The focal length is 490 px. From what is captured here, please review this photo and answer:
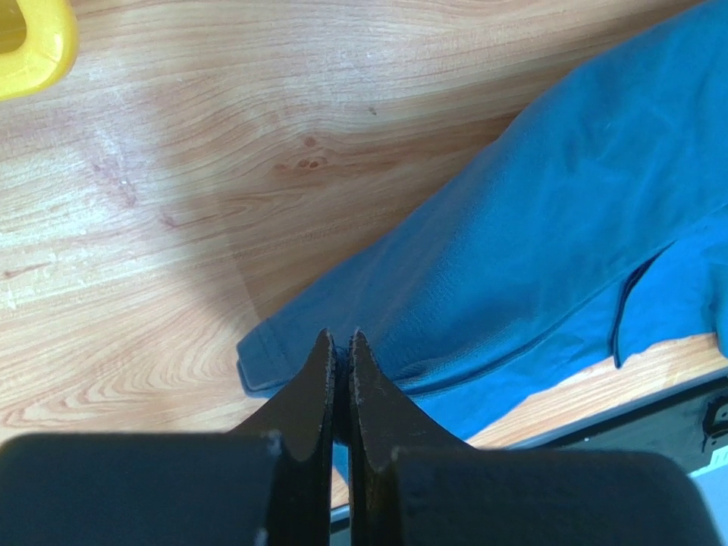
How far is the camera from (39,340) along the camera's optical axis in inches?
9.50

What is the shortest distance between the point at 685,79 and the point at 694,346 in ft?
0.861

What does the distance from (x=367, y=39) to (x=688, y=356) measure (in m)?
0.386

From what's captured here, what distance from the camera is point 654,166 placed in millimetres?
256

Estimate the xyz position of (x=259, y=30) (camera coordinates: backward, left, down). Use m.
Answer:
(-0.208, 0.045, -0.103)

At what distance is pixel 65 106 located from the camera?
0.198 m

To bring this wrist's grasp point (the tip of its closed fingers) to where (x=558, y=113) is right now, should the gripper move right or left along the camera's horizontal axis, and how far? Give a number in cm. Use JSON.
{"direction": "right", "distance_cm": 9.7}

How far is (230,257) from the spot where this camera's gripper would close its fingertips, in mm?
125

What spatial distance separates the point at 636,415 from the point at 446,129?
343 mm

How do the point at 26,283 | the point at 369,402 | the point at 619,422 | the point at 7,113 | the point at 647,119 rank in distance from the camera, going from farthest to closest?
the point at 619,422, the point at 647,119, the point at 26,283, the point at 7,113, the point at 369,402

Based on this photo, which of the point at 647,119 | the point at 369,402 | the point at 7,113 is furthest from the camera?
the point at 647,119

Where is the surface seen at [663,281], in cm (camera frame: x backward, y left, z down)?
(-34.8, -20.8, 0.6)

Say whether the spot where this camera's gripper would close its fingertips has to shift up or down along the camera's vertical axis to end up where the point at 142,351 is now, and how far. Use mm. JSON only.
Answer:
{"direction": "down", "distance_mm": 22}

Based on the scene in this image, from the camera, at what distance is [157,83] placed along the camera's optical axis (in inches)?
8.09

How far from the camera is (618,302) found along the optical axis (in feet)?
1.128

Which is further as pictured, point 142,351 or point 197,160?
point 142,351

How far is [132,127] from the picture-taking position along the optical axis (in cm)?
21.0

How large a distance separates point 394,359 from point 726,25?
9.50 inches

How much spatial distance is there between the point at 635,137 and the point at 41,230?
28.8cm

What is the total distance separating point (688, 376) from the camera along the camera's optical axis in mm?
445

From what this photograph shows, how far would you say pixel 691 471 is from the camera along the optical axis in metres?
0.520

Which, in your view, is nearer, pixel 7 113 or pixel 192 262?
pixel 7 113

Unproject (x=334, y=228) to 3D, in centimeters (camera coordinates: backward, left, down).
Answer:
(-26.4, 1.6, -2.4)

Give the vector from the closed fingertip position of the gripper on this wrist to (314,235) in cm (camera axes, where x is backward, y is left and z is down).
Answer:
(-11.4, 2.0, -4.0)

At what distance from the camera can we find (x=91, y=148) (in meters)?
0.209

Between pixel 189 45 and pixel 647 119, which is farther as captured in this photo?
pixel 647 119

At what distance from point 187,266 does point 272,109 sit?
89 mm
